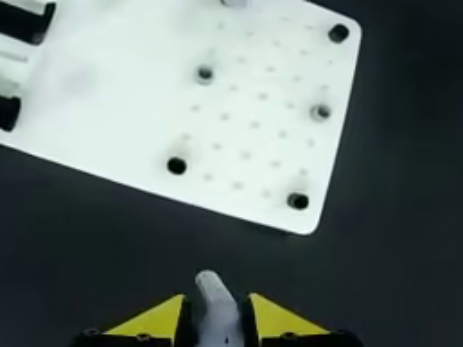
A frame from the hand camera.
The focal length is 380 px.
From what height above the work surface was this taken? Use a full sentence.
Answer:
The lens's height over the work surface is 24.6 cm.
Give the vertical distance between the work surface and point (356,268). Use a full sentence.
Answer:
Measured up from the work surface, point (356,268) is at 0.0 cm.
